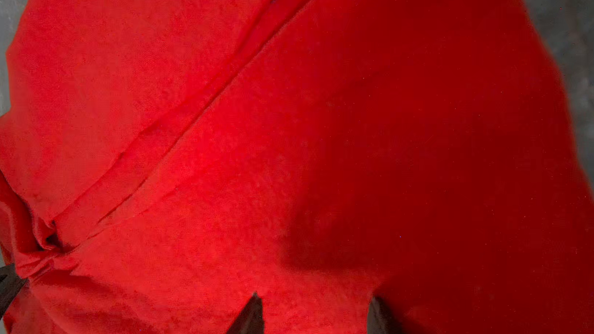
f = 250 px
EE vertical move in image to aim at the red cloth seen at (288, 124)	up
